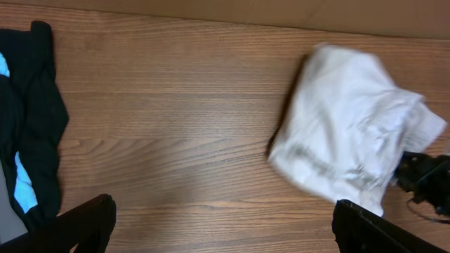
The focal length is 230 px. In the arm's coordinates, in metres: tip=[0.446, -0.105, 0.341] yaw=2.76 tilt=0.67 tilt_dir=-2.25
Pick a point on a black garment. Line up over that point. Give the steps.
Black garment: pixel (33, 112)
Spot straight below the gripper: (183, 176)
Error right in the picture ≈ -0.252 m
Error up in the picture ≈ 0.104 m
Picture right, in the arm's axes = (cos(yaw), sin(yaw)) = (cos(2.76), sin(2.76)) = (-0.928, 0.372)
Picture up, in the arm's axes = (-sin(yaw), cos(yaw)) = (-0.372, -0.928)
Move = error right · picture right + error up · picture up = -0.252 · (-0.928, 0.372) + 0.104 · (-0.372, -0.928) = (0.195, -0.190) m
Target = tip + move = (0.446, -0.105) + (0.195, -0.190) = (0.641, -0.295) m
Distance to move = √(0.195² + (-0.190)²) = 0.272 m
Lined up before the move (within 0.02 m)? 0.272 ≥ 0.02, so no
